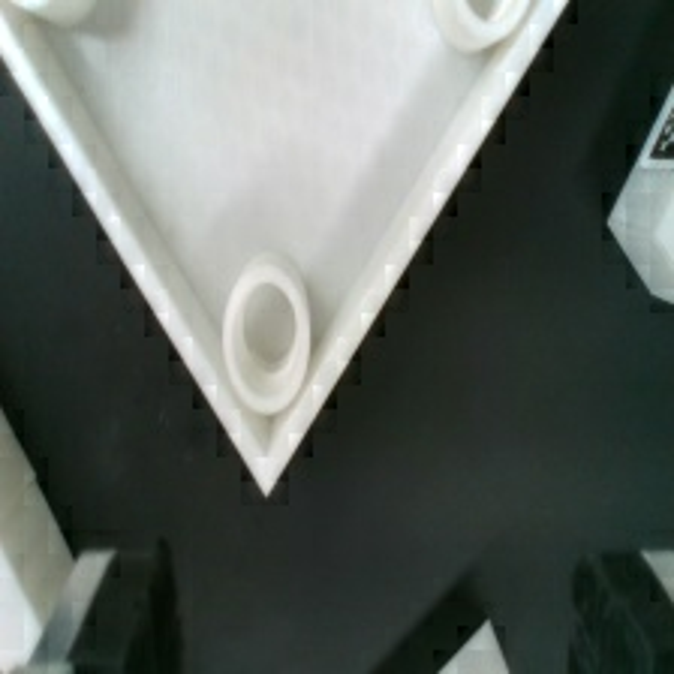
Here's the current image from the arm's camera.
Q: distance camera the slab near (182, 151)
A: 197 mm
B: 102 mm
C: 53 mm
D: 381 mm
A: A
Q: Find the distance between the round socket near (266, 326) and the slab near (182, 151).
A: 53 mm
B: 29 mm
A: A
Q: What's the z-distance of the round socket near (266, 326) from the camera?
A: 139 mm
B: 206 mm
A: B
